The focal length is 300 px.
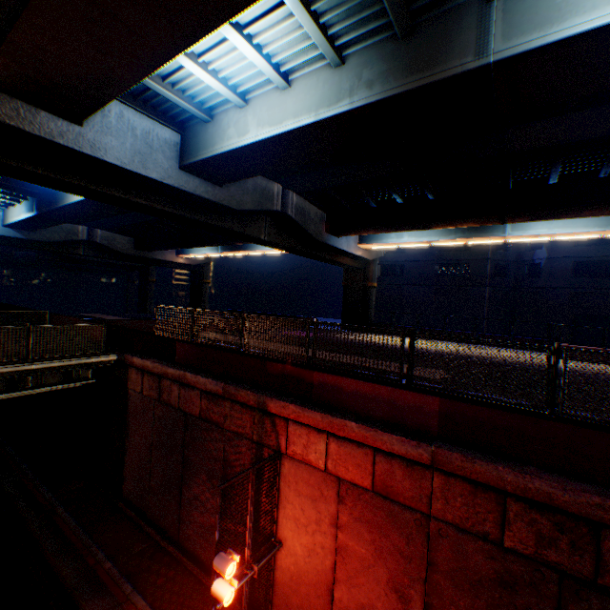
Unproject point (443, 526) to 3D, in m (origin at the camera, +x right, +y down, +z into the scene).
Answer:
(2.69, 4.30, 5.92)

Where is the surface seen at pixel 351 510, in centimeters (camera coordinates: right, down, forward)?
(106, 473, 702)

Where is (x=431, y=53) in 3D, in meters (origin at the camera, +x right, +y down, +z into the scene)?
(2.79, -5.54, 6.73)

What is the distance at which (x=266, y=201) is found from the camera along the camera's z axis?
53.1 ft

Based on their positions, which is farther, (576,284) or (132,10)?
(576,284)

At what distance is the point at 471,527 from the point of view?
5629 mm

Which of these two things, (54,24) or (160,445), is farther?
(160,445)

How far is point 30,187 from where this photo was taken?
797 inches

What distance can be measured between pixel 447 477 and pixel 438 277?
34232 mm

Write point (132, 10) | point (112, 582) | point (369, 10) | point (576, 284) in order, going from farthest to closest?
point (576, 284) > point (112, 582) > point (369, 10) > point (132, 10)

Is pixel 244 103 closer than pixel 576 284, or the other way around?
pixel 244 103

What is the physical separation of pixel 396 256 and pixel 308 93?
33.2 m

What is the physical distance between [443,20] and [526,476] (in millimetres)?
9150

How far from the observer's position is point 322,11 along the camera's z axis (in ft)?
22.7

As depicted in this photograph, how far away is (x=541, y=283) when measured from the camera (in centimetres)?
3142

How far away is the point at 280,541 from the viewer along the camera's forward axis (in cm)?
809

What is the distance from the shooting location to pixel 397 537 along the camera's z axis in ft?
21.0

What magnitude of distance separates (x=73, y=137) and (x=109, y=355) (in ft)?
26.9

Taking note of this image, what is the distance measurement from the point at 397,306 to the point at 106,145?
39.7m

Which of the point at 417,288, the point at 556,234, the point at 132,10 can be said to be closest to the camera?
the point at 132,10

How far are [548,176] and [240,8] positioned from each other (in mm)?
15522

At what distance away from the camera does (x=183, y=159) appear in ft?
39.0

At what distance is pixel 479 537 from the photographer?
18.3 feet
